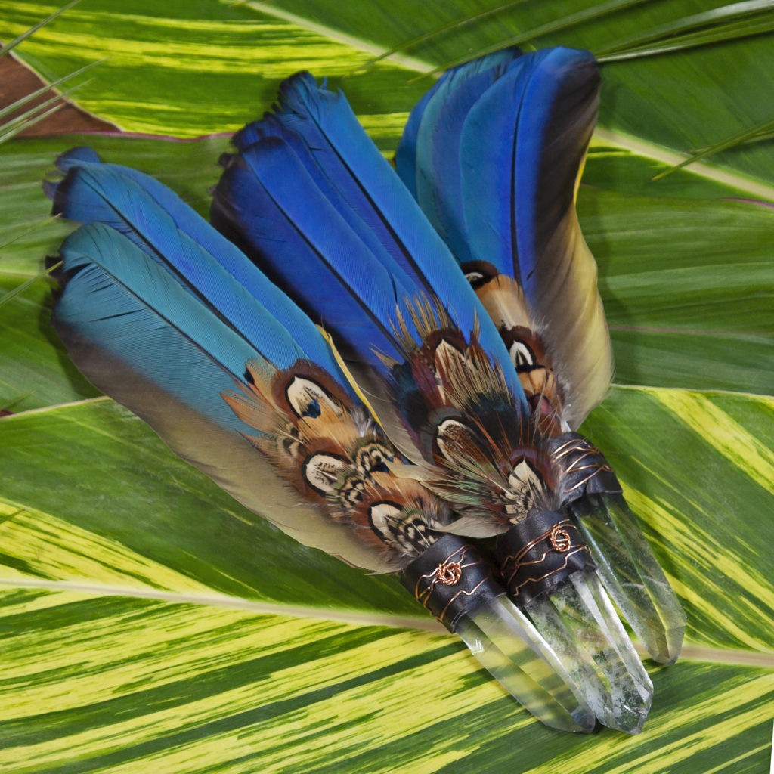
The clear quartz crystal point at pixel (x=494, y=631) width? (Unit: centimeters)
1.8 cm
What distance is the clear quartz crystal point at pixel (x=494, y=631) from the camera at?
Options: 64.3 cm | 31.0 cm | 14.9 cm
31.0 cm
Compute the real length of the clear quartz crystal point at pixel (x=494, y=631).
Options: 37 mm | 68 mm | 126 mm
68 mm
